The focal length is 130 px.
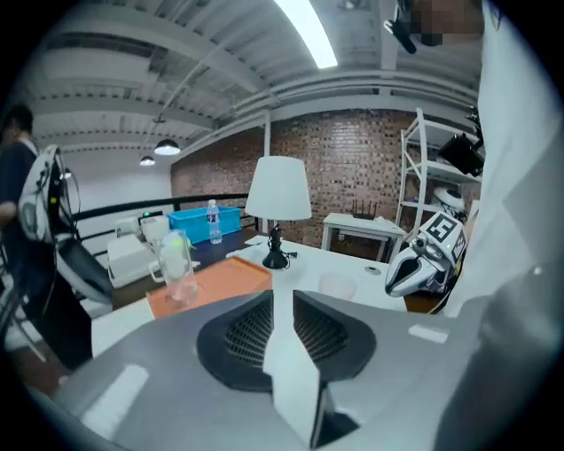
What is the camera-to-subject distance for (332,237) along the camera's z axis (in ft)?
6.692

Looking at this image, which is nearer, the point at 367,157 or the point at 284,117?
the point at 367,157

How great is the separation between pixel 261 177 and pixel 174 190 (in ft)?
21.627

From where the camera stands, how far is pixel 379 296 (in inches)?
12.31

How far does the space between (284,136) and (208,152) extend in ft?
7.950

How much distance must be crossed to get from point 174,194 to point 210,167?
319.6 cm

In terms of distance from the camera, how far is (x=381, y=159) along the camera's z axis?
4.955ft

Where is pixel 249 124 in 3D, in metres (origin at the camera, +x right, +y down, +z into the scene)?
(-0.698, -2.189, 2.427)

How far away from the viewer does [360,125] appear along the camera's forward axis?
152.8cm

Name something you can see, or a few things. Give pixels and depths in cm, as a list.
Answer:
- brick wall [354, 167]: 173.1 cm

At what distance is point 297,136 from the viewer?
80.09 inches

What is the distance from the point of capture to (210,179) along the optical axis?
336.1cm

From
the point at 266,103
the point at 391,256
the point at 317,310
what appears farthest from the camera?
the point at 266,103

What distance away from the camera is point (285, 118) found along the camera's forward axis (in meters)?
2.052

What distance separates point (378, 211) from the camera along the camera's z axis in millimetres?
1685

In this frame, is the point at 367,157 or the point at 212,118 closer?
the point at 367,157

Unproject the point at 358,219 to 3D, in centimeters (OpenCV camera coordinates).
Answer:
(91.2, -7.3, 145.9)

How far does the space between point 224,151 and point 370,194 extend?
3.277m
